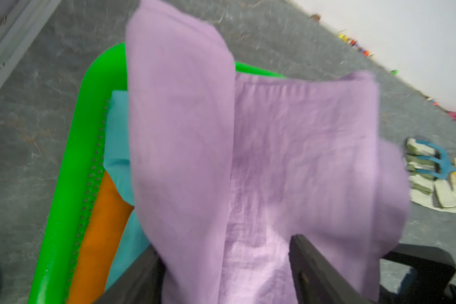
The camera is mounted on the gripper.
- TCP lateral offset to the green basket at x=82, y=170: Left: 13.2 centimetres
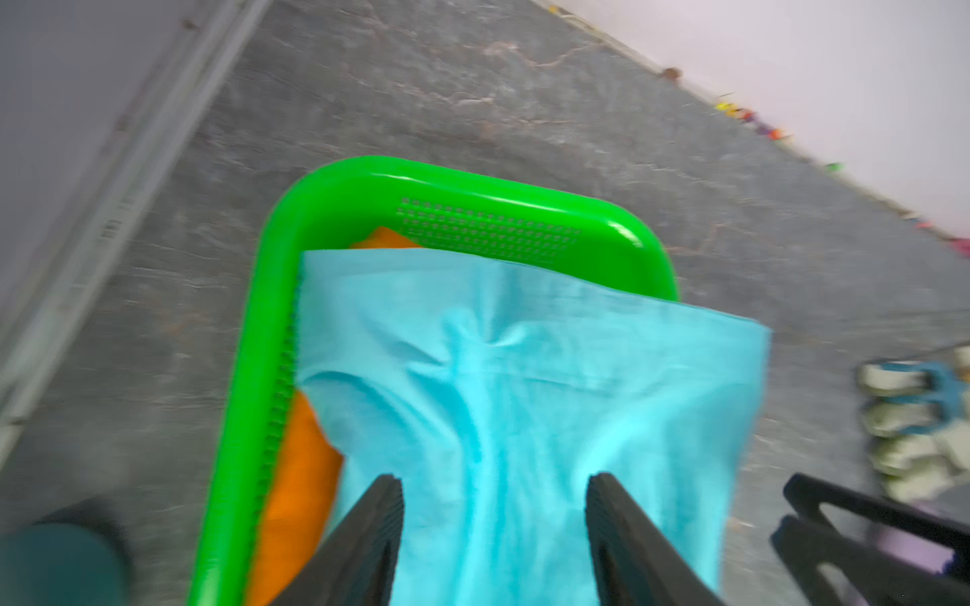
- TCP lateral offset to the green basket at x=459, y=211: Left: 1.9 centimetres
